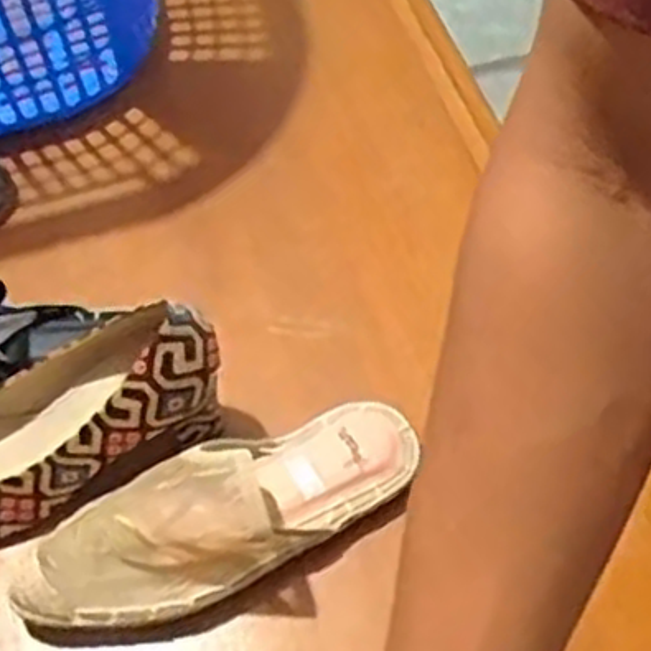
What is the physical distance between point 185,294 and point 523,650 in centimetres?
42.2

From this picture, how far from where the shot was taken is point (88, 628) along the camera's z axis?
0.570m

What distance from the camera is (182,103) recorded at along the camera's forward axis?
0.795 meters

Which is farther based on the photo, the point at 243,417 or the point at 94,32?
the point at 94,32

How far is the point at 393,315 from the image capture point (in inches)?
27.37

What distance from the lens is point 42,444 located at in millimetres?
590

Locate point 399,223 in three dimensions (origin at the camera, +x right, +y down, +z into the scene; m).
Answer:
(0.052, -0.073, 0.736)

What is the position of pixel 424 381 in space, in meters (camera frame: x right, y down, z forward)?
(0.063, 0.035, 0.671)

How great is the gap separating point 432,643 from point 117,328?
0.996ft

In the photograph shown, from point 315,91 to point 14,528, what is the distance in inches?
15.90

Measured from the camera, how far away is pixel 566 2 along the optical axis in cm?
31.3

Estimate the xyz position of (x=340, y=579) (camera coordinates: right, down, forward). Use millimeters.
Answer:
(8, 143, 597)

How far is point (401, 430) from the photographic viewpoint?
62.1 cm

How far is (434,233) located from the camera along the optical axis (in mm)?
725

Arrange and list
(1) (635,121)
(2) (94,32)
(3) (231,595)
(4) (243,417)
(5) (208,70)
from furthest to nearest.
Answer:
(5) (208,70) → (2) (94,32) → (4) (243,417) → (3) (231,595) → (1) (635,121)

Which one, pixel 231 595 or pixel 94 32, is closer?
pixel 231 595

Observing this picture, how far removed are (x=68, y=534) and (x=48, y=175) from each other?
0.999 feet

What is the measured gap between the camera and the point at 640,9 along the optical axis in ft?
0.912

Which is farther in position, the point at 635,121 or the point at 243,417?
the point at 243,417

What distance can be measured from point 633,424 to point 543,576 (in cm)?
5.6

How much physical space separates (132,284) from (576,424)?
1.426 ft

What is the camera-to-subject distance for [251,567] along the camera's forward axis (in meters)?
0.582

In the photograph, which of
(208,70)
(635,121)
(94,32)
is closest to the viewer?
(635,121)
